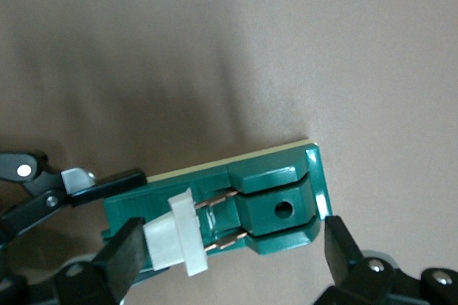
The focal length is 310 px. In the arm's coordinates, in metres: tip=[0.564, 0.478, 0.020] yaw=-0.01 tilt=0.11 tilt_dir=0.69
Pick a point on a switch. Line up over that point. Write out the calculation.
Switch: at (272, 201)
Where the gripper would land: (235, 227)
Offset right in the image ≈ 0.018 m
Offset up in the image ≈ 0.018 m
Image right, in the arm's axes = (cos(yaw), sin(yaw)) = (cos(-0.01), sin(-0.01)) = (1.000, -0.010)
Image up, in the arm's axes = (-sin(yaw), cos(yaw)) = (0.010, 1.000)
Move = offset right · image right + offset up · image up = 0.018 · (1.000, -0.010) + 0.018 · (0.010, 1.000) = (0.018, 0.018) m
New position = tip + move = (0.564, 0.478) + (0.018, 0.018) = (0.582, 0.496) m
Length of the move = √(0.018² + 0.018²) = 0.025 m
Lined up before the move (within 0.02 m)? 0.025 ≥ 0.02, so no
